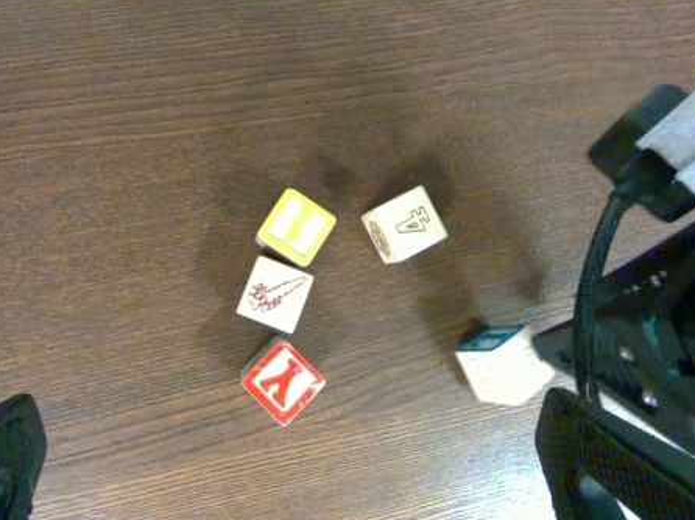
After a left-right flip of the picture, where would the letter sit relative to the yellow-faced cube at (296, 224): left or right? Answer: left
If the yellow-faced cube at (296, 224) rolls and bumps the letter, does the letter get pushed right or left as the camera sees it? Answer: right
